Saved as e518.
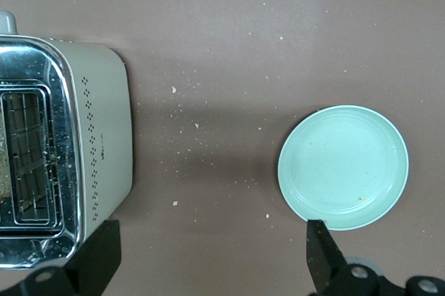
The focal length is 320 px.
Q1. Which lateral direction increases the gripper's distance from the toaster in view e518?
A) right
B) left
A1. A)

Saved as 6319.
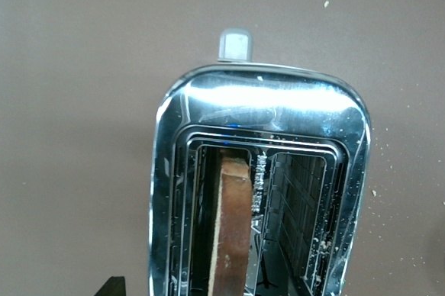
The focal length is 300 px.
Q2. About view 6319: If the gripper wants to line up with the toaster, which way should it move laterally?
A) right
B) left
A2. A)

